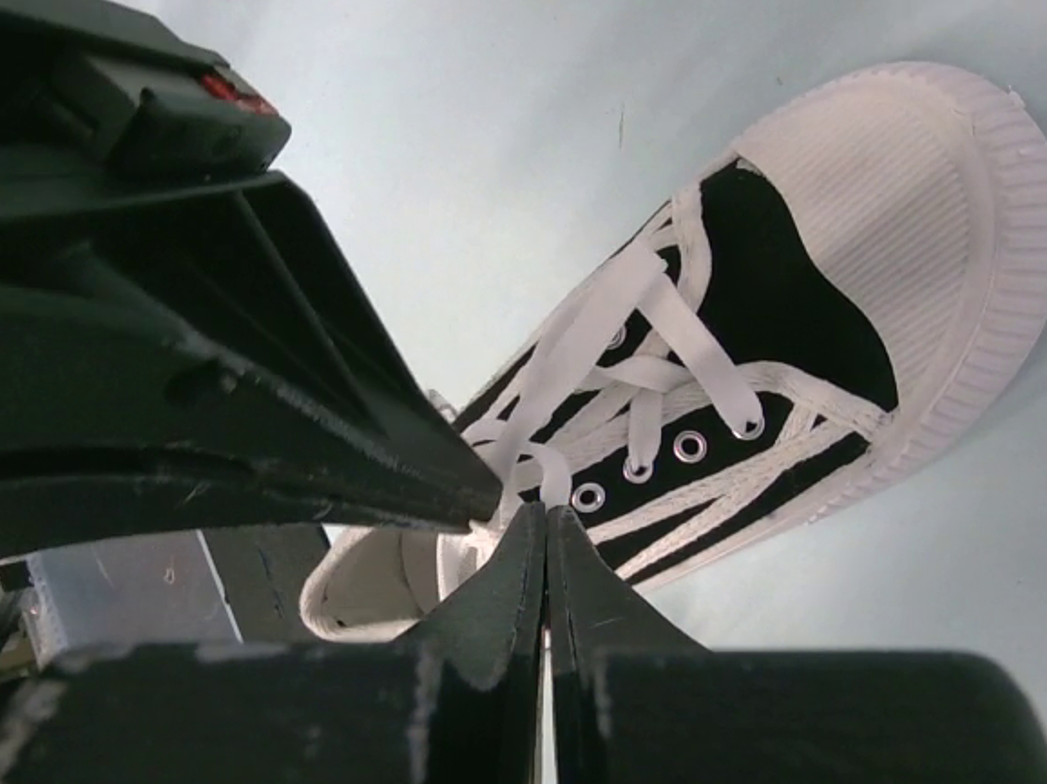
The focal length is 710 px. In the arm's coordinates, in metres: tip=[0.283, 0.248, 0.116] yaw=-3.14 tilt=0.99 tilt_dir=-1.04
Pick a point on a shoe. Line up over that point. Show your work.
Shoe: at (825, 306)
Spot straight below the gripper: (656, 489)
Gap right in the picture ≈ 0.038 m
Gap up in the picture ≈ 0.046 m
Picture right, in the arm's axes = (cos(yaw), sin(yaw)) = (cos(-3.14), sin(-3.14)) = (-1.000, -0.002)
Picture up, in the arm's axes = (-sin(yaw), cos(yaw)) = (0.002, -1.000)
Move = gap right * picture right + gap up * picture up = 0.038 * (-1.000, -0.002) + 0.046 * (0.002, -1.000) = (-0.038, -0.046) m
New position = tip + move = (0.283, 0.248) + (-0.038, -0.046) = (0.245, 0.202) m
Distance to move = sqrt((-0.038)^2 + (-0.046)^2) = 0.060 m
Lined up already (within 0.02 m)? 0.060 >= 0.02, so no
